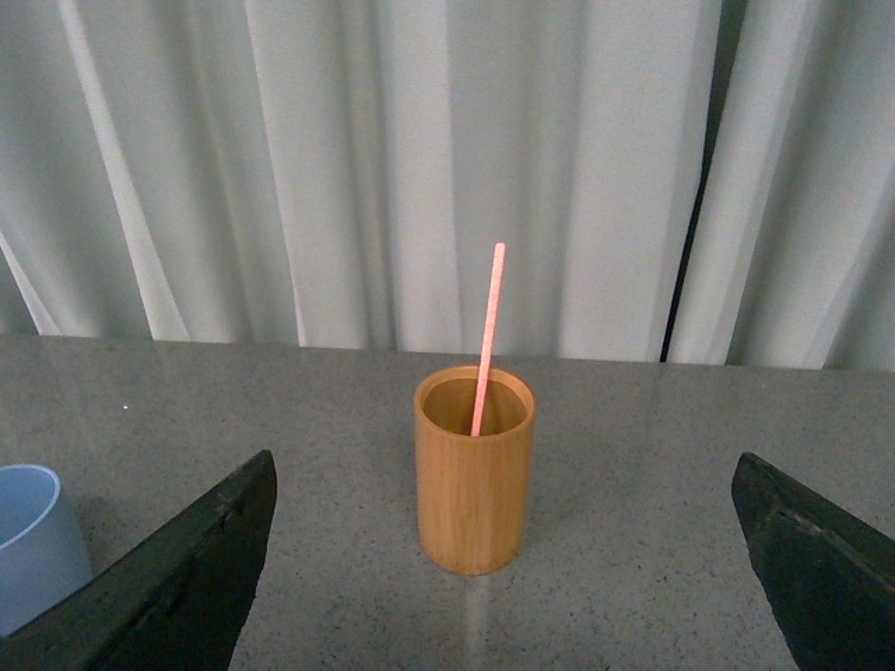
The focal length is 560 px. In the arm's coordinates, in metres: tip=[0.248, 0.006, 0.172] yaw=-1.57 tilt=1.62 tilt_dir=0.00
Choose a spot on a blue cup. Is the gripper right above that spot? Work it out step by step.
Blue cup: pixel (45, 559)
Going straight down, the gripper lands: below the picture
Error right in the picture ≈ -0.251 m
Error up in the picture ≈ 0.151 m
Picture right, in the arm's axes = (cos(yaw), sin(yaw)) = (cos(-1.57), sin(-1.57)) = (0.001, -1.000)
Picture up, in the arm's axes = (-sin(yaw), cos(yaw)) = (1.000, 0.001)
Move = error right × picture right + error up × picture up = -0.251 × (0.001, -1.000) + 0.151 × (1.000, 0.001) = (0.151, 0.251) m
New position = tip + move = (0.248, 0.006) + (0.151, 0.251) = (0.399, 0.257) m
Length of the move = √(0.151² + 0.251²) = 0.293 m
Lined up (within 0.02 m)? 0.293 ≥ 0.02, so no
